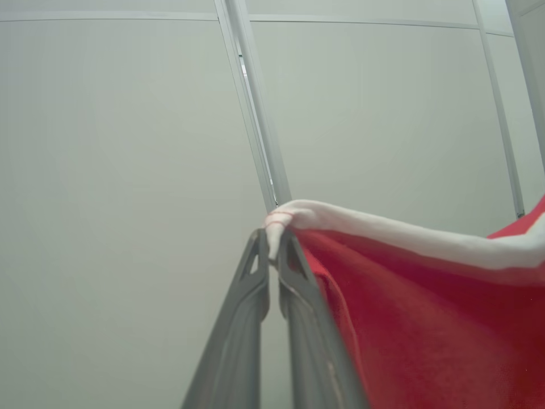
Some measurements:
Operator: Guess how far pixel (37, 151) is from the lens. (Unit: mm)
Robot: Approximately 491 mm
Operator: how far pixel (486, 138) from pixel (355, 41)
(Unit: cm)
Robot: Approximately 60.9 cm
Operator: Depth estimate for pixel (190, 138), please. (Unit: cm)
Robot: Approximately 60.4 cm
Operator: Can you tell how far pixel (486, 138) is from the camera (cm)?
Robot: Approximately 96.6 cm
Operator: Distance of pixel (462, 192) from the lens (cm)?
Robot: Approximately 91.1 cm
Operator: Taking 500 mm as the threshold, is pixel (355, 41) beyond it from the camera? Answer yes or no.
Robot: Yes
